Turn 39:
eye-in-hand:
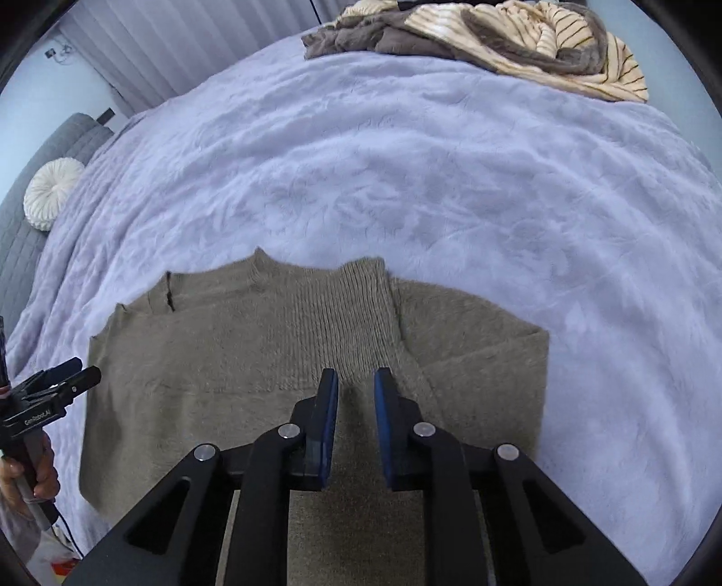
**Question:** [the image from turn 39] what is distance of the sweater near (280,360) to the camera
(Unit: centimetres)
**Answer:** 14.2 centimetres

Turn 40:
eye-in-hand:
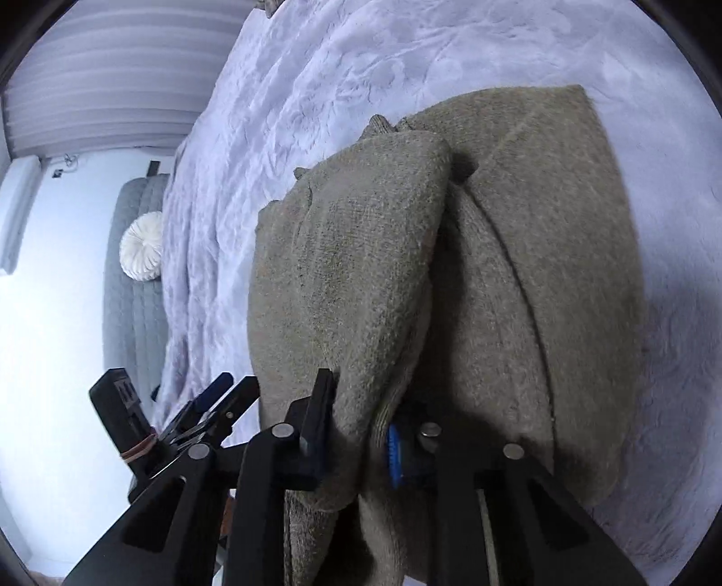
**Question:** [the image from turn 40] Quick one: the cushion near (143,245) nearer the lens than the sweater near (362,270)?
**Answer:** no

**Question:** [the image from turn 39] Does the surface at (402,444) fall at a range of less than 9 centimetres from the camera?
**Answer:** yes

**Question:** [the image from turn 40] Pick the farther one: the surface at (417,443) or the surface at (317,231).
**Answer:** the surface at (317,231)

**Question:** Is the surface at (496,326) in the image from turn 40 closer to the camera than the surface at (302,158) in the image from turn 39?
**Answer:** yes

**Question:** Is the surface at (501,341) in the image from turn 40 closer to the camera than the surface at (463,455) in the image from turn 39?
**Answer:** no

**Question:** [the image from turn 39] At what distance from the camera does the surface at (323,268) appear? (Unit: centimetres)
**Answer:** 17.0 centimetres

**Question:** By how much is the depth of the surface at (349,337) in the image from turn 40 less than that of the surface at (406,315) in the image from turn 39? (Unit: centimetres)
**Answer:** 3.4 centimetres

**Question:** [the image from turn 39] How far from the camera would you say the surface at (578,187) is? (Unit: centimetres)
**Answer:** 12.0 centimetres

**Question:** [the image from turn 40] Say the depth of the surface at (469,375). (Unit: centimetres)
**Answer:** 9.4 centimetres

